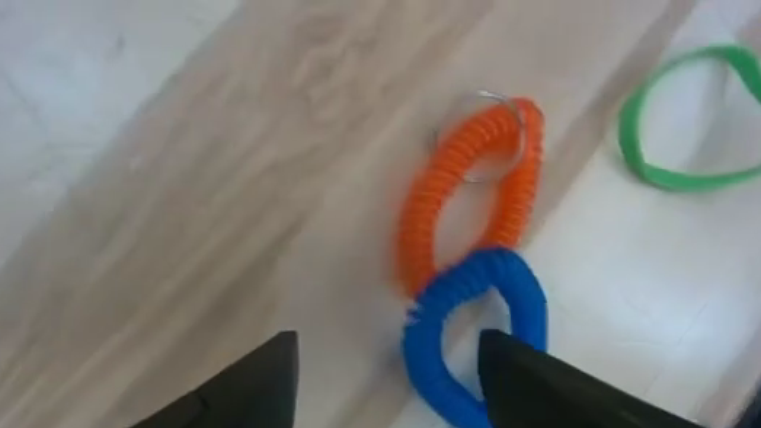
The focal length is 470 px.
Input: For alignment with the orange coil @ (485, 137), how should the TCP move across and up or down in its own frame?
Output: 2.8 cm right; 4.4 cm up
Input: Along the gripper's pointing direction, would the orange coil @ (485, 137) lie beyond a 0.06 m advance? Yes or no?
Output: No
